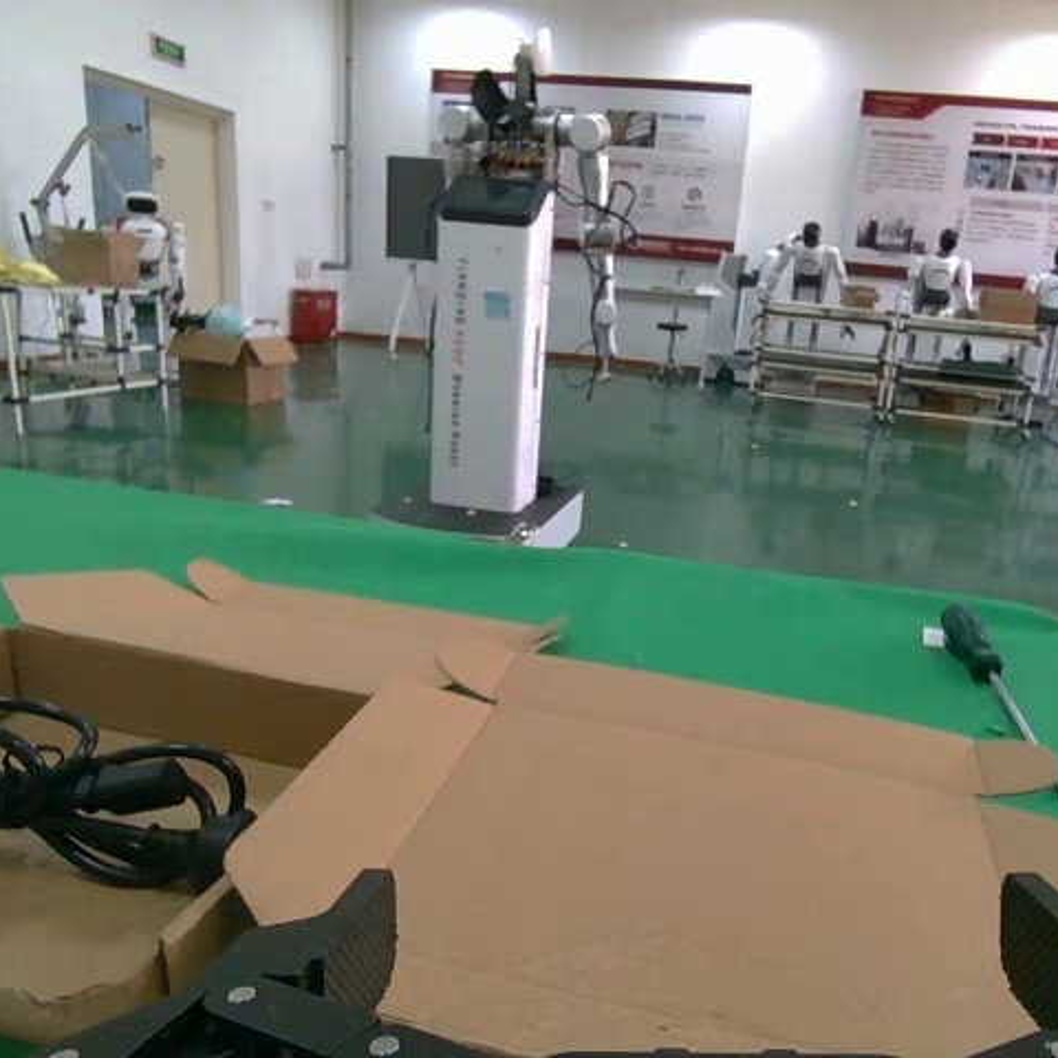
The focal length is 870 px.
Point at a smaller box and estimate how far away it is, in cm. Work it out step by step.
Location: (1003, 307)
Endpoints: (978, 302), (1037, 309)
Size in the image = √((1037 − 978)² + (309 − 302)²) = 59 px
Actual size ≈ 40.3 cm
Distance = focal length × actual size / size in the image = 870 × 40.3 / 59 = 594.3 cm
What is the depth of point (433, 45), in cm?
660.9
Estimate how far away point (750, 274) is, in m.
6.498
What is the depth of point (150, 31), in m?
5.426
